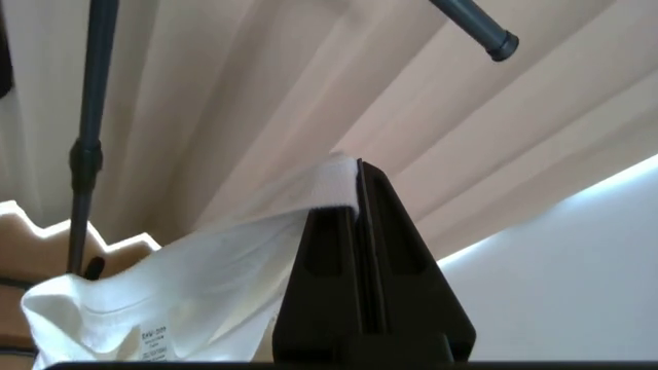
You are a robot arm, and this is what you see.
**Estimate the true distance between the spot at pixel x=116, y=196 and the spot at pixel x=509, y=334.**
1.129 metres

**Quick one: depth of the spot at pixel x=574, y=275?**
0.808 metres

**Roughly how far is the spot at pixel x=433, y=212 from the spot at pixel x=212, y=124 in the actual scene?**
0.650 metres

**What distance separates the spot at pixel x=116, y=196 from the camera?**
0.912 metres

